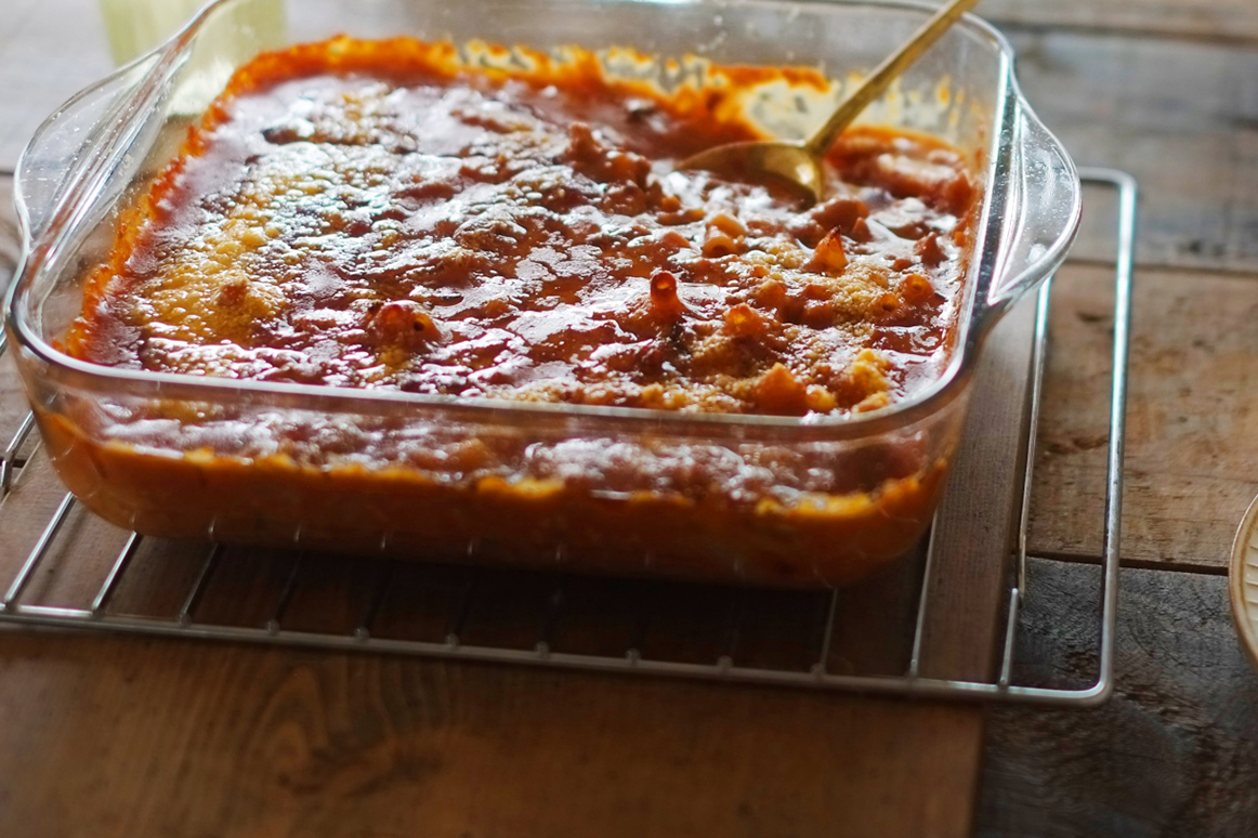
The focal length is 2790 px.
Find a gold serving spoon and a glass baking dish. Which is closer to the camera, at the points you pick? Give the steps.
Gold serving spoon: at (938, 24), depth ≈ 73.5 cm
Glass baking dish: at (487, 442), depth ≈ 61.2 cm
Depths: 61.2 < 73.5
Closer to the camera: glass baking dish
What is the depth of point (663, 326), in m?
0.665
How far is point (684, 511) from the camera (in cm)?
61.0
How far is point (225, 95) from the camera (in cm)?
74.2
